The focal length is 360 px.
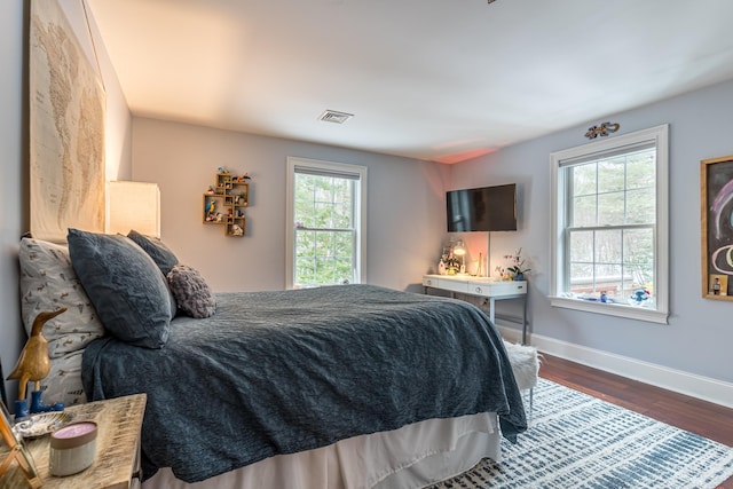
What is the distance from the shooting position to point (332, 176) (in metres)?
4.43

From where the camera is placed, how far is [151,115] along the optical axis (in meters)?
3.39

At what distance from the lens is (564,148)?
3.81 metres

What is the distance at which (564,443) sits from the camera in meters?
2.14

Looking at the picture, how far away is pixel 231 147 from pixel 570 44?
3.13 metres

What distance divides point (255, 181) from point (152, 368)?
3.03 meters

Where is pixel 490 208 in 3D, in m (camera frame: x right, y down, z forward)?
(1.52, -0.44, 4.45)

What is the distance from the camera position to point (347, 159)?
4.51 metres

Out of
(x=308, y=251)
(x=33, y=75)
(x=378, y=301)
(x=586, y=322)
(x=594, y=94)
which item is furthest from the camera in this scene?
(x=308, y=251)

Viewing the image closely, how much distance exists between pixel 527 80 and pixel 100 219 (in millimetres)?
2985

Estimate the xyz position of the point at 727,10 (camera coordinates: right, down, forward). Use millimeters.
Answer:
(1889, -1222, 1896)

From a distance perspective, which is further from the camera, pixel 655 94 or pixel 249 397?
pixel 655 94

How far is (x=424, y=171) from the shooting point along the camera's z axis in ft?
16.7

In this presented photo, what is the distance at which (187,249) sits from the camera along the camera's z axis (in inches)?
143

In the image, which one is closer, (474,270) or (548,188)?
(548,188)

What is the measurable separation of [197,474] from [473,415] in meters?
1.29

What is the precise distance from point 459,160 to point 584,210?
6.11 feet

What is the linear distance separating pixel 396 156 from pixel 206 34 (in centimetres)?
304

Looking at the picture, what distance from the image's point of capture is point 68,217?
1.53 meters

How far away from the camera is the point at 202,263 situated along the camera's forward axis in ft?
12.1

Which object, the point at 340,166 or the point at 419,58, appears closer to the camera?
the point at 419,58

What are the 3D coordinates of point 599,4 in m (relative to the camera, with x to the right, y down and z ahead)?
(1.19, -1.23, 1.85)

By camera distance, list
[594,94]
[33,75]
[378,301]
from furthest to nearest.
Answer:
1. [594,94]
2. [378,301]
3. [33,75]
